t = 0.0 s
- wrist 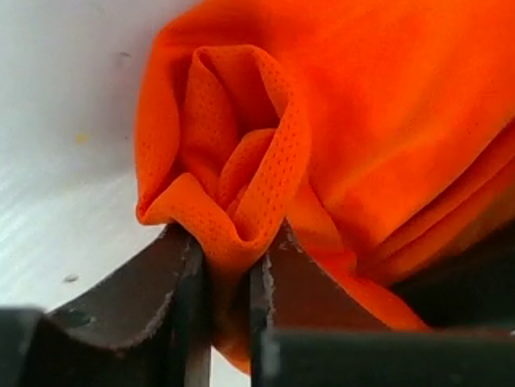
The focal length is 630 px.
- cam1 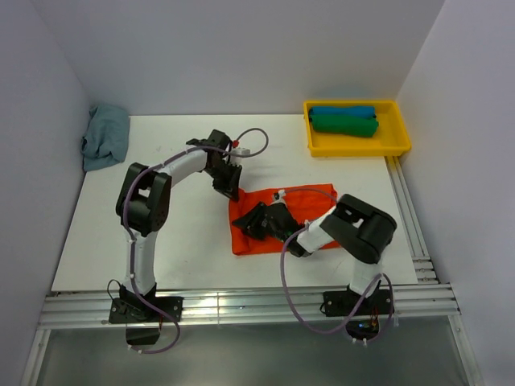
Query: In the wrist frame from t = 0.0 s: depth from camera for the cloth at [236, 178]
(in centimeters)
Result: Looking through the camera, the cloth at [236, 178] is about 12.9cm away.
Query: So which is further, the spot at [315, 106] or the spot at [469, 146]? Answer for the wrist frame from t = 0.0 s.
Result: When the spot at [315, 106] and the spot at [469, 146] are compared by camera distance, the farther is the spot at [469, 146].
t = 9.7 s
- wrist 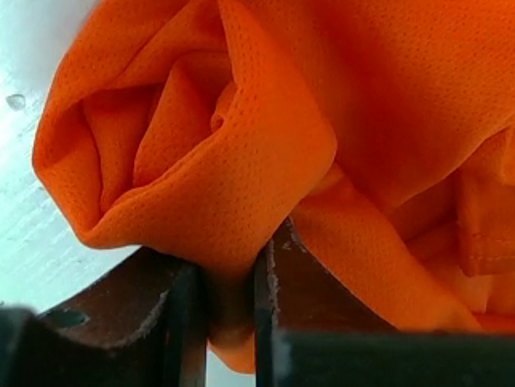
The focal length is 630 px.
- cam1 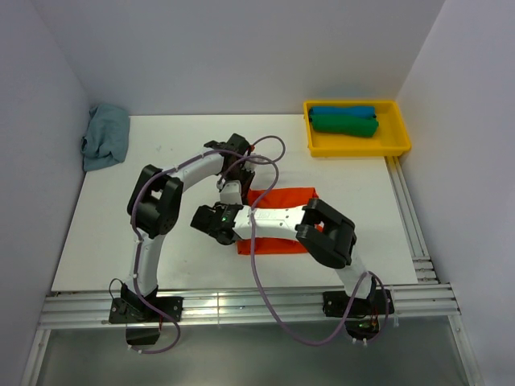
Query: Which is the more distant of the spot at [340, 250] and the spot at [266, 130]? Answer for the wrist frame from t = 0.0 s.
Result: Seen from the camera, of the spot at [340, 250] and the spot at [266, 130] the further one is the spot at [340, 250].
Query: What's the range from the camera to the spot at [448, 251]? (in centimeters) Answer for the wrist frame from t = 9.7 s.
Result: The spot at [448, 251] is at a depth of 19.5cm.
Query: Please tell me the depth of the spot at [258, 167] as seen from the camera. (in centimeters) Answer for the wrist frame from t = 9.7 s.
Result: The depth of the spot at [258, 167] is 11.2cm.
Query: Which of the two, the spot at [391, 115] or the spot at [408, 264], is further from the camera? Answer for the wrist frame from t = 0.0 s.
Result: From the camera's viewpoint, the farther of the spot at [391, 115] and the spot at [408, 264] is the spot at [408, 264].
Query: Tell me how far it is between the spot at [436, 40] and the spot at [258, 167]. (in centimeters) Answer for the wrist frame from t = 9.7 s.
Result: The actual distance between the spot at [436, 40] and the spot at [258, 167] is close to 5.5cm.
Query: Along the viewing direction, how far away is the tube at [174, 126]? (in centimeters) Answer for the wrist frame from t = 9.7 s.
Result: The picture puts the tube at [174, 126] at a depth of 12.7cm.
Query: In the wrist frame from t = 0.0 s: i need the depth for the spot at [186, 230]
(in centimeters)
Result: The range from the camera to the spot at [186, 230] is 11.5cm.
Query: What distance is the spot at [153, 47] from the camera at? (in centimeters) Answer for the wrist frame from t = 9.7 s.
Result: The spot at [153, 47] sits 12.4cm from the camera.
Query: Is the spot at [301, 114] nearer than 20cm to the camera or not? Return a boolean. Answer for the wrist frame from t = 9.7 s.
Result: true
